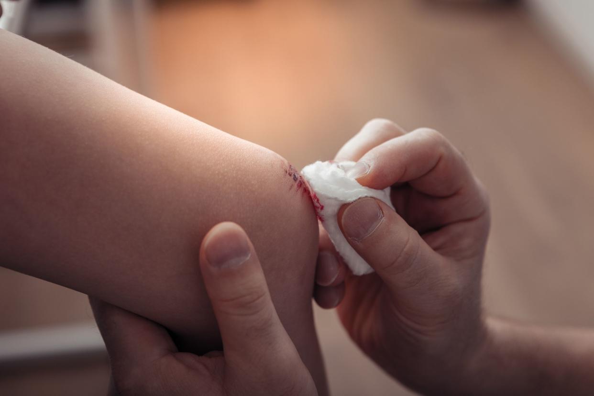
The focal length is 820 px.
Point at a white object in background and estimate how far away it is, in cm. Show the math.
Location: (335, 198)
Edge pixels: (328, 161), (359, 273)
Apparent size = √((359 - 328)² + (273 - 161)²) = 116 px
Actual size ≈ 4.7 cm
Distance from the camera = focal length · actual size / apparent size = 820 · 4.7 / 116 = 33.2 cm
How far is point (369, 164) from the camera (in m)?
0.334
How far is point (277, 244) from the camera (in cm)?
31.4
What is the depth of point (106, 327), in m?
0.314
